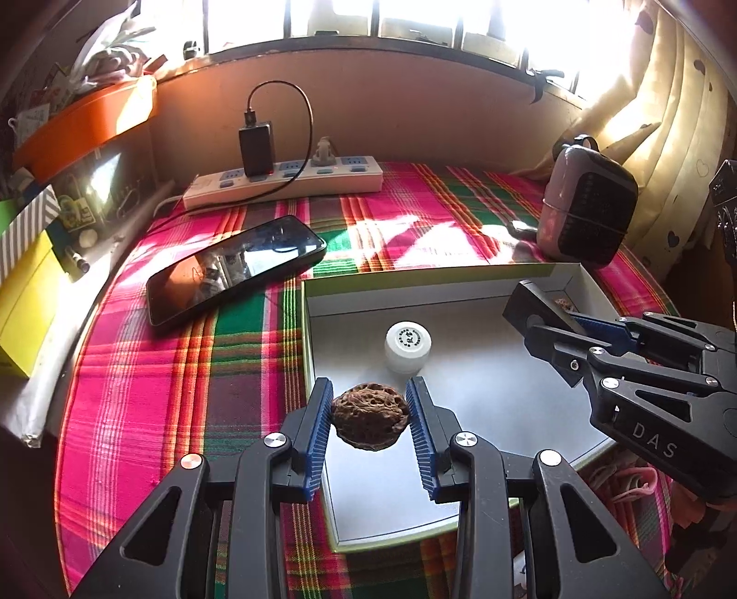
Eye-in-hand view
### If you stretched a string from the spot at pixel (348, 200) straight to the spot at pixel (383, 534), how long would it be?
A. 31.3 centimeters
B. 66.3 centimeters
A

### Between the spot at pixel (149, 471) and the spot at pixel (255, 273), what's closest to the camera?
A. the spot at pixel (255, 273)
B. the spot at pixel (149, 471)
B

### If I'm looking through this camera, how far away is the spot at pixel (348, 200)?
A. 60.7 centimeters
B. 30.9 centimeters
B

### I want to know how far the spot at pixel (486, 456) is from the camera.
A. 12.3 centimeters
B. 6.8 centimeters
B

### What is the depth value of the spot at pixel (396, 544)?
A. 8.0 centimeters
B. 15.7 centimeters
A

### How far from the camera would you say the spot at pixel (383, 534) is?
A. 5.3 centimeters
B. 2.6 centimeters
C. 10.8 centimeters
C

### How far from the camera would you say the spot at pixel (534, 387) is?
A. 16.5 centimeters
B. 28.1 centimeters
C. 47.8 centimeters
A

